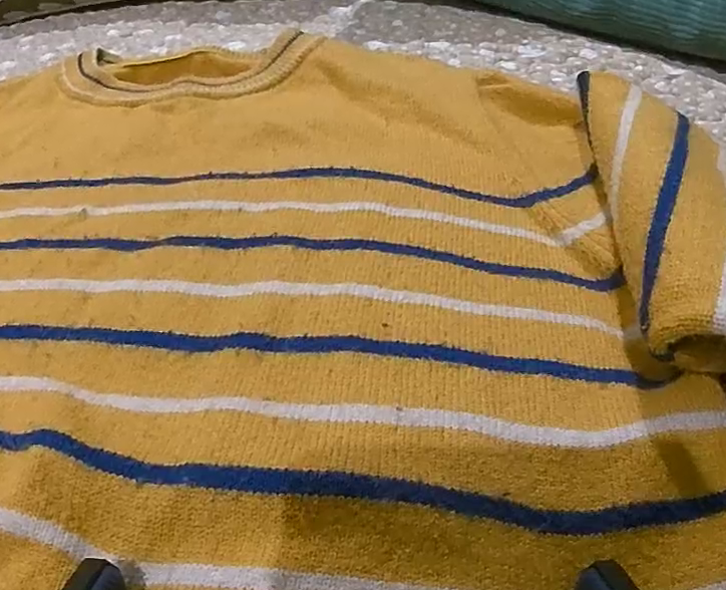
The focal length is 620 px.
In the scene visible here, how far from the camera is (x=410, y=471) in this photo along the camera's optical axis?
0.123 metres

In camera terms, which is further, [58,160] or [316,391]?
[58,160]

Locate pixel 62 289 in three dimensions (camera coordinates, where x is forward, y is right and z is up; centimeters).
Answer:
(17.7, -9.3, 0.4)

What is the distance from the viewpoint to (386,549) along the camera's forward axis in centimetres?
11.0

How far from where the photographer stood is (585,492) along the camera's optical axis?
12.0 centimetres

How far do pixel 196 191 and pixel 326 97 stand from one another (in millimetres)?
99

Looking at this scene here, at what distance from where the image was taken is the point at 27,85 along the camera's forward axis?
0.335 meters

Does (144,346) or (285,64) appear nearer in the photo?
(144,346)

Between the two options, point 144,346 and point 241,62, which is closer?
point 144,346

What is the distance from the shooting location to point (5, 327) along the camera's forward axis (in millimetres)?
164

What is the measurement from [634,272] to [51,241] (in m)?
0.186

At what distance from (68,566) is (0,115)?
306mm

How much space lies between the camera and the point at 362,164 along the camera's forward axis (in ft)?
0.758

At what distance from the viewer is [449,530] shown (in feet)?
0.372

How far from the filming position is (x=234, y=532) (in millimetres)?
113

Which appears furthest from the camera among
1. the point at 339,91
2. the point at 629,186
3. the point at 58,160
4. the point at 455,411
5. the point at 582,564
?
the point at 339,91

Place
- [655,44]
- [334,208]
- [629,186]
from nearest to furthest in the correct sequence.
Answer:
[629,186] < [334,208] < [655,44]

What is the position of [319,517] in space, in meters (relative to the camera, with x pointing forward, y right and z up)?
(0.115, -0.009, -0.043)

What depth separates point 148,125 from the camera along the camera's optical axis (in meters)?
0.271

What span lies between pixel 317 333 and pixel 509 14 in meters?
0.412

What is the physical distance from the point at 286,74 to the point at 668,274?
233mm

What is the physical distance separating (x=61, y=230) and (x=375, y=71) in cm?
16.8

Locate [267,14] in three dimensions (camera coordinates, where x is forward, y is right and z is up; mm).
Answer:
(467, -75, 232)
